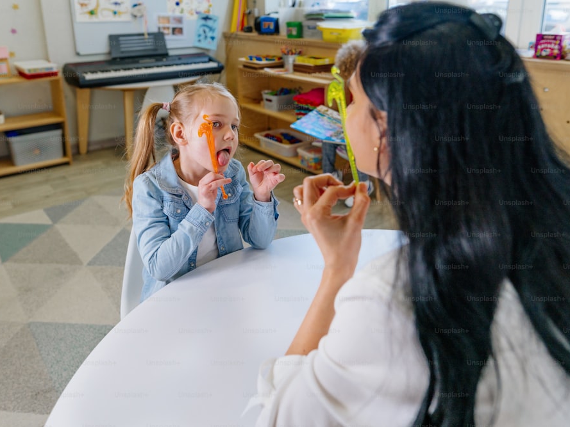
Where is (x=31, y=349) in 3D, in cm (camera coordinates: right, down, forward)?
(-94, 51, 196)

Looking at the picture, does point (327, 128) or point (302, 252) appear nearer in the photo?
point (302, 252)

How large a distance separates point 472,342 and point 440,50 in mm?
330

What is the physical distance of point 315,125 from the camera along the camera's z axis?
295cm

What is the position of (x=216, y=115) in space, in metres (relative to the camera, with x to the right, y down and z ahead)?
(-0.18, -0.26, 1.36)

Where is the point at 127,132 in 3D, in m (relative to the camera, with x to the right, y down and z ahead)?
(-1.19, -0.62, 3.97)

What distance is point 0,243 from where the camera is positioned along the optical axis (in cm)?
272

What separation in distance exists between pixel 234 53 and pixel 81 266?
8.77 feet

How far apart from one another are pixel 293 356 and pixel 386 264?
0.18m

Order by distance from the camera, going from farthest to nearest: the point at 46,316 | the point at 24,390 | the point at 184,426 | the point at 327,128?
the point at 327,128, the point at 46,316, the point at 24,390, the point at 184,426

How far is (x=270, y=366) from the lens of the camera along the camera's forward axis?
70 centimetres

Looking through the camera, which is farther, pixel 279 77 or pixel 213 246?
pixel 279 77

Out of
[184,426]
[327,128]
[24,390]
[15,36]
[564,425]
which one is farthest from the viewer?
[15,36]

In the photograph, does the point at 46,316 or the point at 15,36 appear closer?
the point at 46,316

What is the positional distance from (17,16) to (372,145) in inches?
151

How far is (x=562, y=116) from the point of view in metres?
2.37

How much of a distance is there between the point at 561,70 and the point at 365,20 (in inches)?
63.3

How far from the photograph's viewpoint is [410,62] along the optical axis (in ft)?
1.95

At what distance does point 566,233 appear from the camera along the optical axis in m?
0.65

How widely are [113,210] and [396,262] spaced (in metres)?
2.81

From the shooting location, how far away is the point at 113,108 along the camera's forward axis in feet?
14.0

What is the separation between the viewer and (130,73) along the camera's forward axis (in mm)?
3823

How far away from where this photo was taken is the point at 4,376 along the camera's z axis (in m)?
1.82
